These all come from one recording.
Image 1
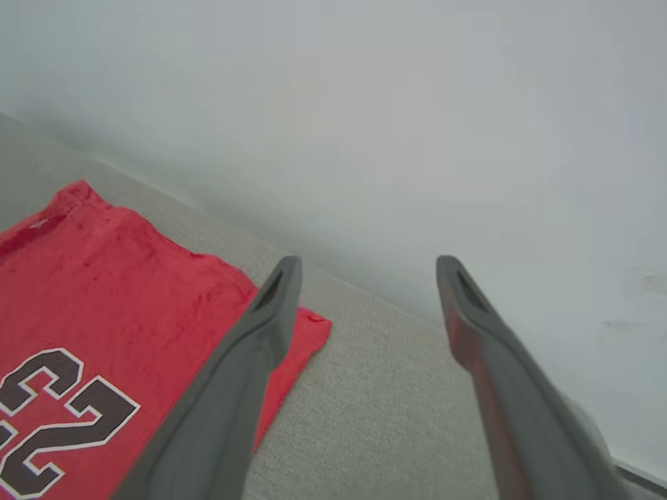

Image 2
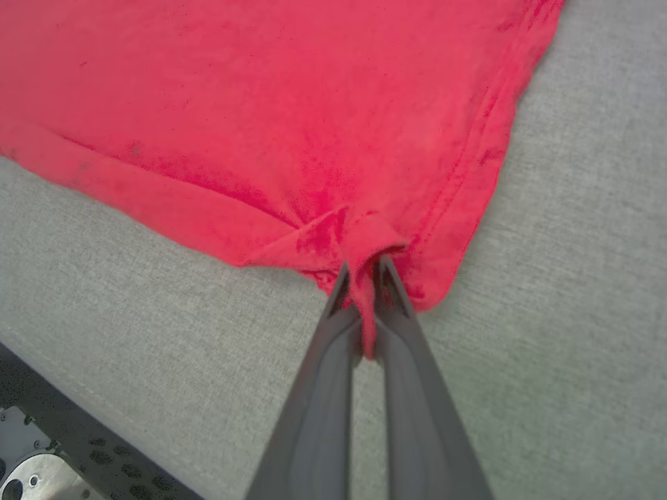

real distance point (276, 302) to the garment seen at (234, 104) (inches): 3.9
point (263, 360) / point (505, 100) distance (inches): 5.9
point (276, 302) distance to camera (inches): 5.6
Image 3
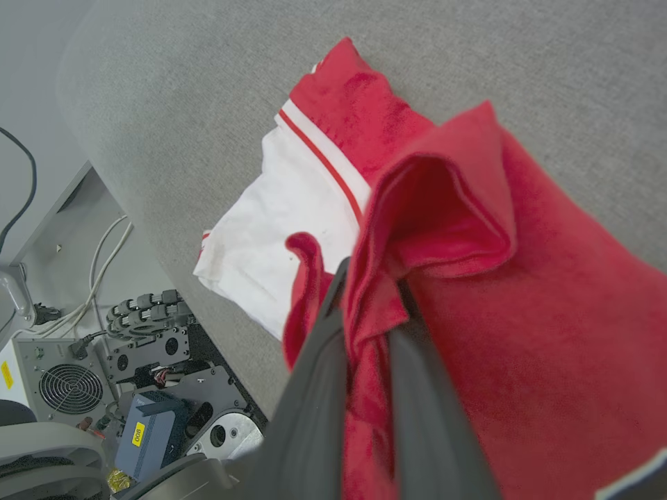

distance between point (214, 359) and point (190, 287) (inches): 11.4
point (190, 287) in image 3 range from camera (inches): 10.2
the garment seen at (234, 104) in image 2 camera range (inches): 6.6
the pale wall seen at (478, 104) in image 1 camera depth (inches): 14.5
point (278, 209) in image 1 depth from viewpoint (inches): 23.3
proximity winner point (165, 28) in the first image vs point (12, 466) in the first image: point (12, 466) in the first image
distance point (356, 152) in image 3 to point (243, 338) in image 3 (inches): 5.6
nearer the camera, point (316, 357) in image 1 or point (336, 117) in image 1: point (316, 357) in image 1
